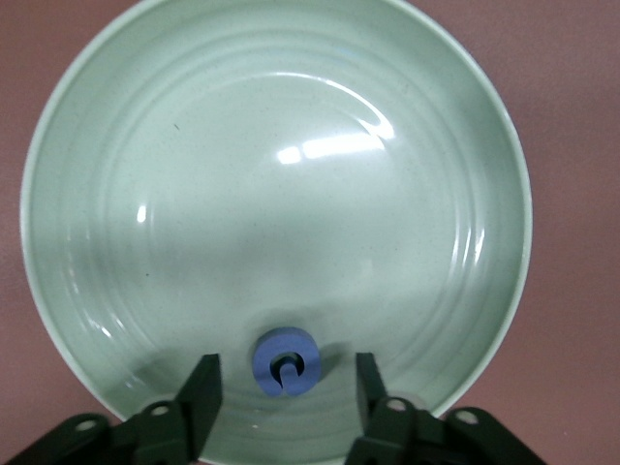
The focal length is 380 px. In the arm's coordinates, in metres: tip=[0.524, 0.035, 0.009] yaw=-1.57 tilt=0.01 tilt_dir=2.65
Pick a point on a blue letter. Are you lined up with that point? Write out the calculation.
Blue letter: pixel (285, 363)
Where the gripper would land: (287, 367)
Gap right in the image: about -0.001 m
Gap up in the image: about 0.002 m
Image right, in the arm's axes = (cos(yaw), sin(yaw)) = (cos(-1.57), sin(-1.57)) = (0.001, -1.000)
Image up, in the arm's axes = (-sin(yaw), cos(yaw)) = (1.000, 0.001)
Move = gap right * image right + gap up * image up = -0.001 * (0.001, -1.000) + 0.002 * (1.000, 0.001) = (0.002, 0.001) m
New position = tip + move = (0.524, 0.035) + (0.002, 0.001) = (0.526, 0.036) m
Length of the move = sqrt(0.002^2 + 0.001^2) = 0.002 m
Lined up (within 0.02 m)? 0.002 < 0.02, so yes
